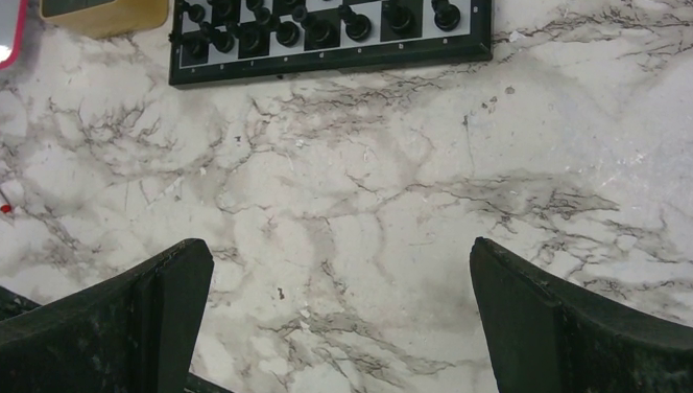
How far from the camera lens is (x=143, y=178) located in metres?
0.440

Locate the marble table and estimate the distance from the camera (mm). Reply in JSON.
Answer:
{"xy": [535, 145], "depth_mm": 297}

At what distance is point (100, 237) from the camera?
0.459 metres

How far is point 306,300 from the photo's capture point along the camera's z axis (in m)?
0.360

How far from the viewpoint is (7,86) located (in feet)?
1.768

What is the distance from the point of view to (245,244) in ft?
1.269

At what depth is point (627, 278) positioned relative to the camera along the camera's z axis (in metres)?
0.271

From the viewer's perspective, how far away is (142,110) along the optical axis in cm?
44.6

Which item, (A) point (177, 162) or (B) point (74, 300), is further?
(A) point (177, 162)

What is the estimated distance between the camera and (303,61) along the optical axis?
354 millimetres

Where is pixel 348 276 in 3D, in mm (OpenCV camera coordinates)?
(1, 61, 347)

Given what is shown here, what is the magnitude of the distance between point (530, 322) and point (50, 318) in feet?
0.314

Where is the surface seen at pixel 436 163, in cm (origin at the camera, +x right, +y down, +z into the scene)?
(6.5, -2.4, 32.3)

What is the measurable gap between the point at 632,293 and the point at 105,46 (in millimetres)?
518

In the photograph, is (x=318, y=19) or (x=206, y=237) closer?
(x=318, y=19)

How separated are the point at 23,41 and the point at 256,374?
1.561 feet

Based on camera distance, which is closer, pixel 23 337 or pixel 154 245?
pixel 23 337

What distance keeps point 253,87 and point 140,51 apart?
147mm
